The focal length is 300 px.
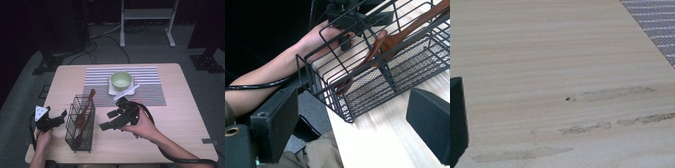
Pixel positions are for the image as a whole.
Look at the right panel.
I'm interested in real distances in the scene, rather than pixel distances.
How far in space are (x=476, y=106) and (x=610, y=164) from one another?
0.08m

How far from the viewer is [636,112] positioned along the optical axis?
0.18m

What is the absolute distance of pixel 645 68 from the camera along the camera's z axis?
0.21 m

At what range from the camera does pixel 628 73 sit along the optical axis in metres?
0.20

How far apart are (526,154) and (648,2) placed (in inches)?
8.25

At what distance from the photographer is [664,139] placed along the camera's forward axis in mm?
163

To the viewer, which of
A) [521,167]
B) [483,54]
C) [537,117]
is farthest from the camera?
[483,54]

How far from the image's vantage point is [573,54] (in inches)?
8.65

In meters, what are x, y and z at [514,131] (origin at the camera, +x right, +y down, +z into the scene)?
(-0.026, 0.025, 0.164)

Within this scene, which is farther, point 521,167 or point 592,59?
point 592,59

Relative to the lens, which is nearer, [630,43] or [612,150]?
[612,150]

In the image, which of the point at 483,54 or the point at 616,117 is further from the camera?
the point at 483,54

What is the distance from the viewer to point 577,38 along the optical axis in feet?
0.77

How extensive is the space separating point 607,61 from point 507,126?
0.290 feet

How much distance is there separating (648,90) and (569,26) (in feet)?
0.30

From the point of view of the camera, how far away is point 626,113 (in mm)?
177

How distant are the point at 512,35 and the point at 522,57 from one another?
0.099ft

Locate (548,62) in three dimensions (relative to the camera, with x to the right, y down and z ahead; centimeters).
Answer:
(-0.9, -1.5, 21.1)

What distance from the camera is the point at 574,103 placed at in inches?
7.13

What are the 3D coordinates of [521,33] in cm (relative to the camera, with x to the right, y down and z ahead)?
(-3.2, -4.0, 23.7)

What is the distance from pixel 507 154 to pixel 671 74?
0.407 ft

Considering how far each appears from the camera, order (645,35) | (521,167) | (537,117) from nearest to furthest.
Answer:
(521,167)
(537,117)
(645,35)

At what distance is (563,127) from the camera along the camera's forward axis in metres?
0.17
